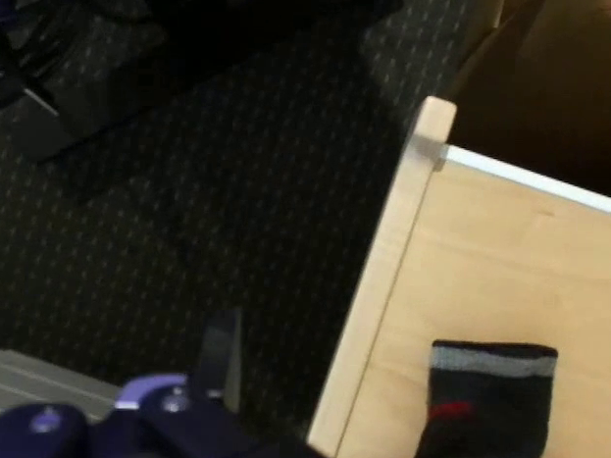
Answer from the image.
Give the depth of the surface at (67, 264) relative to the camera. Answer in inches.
46.1 in
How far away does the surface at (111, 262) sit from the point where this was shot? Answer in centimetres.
117.0 cm
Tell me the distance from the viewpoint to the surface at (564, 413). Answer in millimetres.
431 mm
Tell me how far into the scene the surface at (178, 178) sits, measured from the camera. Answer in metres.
1.157 m
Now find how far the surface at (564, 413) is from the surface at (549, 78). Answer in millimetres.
276 mm
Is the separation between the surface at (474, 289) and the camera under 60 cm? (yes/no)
Yes
